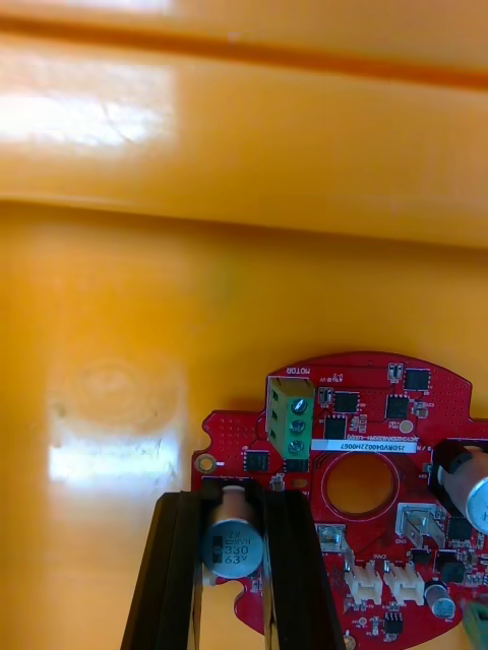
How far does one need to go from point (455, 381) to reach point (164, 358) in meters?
0.085

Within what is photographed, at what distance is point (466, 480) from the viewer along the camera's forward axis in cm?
10.9

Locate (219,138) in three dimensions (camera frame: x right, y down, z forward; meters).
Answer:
(-0.004, -0.044, 0.099)

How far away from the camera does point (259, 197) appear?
0.103 meters

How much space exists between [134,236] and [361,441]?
0.290 feet

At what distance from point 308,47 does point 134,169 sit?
0.165 feet

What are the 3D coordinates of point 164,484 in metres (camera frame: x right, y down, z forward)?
(-0.024, 0.057, 0.133)

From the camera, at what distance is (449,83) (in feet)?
0.311

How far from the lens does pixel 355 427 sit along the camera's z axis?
0.388ft

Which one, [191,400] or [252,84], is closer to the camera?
[252,84]

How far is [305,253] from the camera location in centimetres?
10.8

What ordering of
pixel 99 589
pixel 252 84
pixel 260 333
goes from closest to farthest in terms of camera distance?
1. pixel 252 84
2. pixel 260 333
3. pixel 99 589

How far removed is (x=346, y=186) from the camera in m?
0.102

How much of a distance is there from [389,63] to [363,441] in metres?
0.101

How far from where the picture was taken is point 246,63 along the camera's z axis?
3.67 inches

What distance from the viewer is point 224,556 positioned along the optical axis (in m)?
0.102

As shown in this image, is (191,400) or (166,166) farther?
(191,400)

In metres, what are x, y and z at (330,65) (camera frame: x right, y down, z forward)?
(0.023, -0.059, 0.093)

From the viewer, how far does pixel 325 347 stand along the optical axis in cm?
11.7

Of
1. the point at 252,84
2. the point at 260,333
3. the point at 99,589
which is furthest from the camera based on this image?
the point at 99,589

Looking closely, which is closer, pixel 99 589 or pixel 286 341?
pixel 286 341

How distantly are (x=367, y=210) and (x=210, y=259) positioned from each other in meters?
0.043

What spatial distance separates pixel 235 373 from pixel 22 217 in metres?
0.072
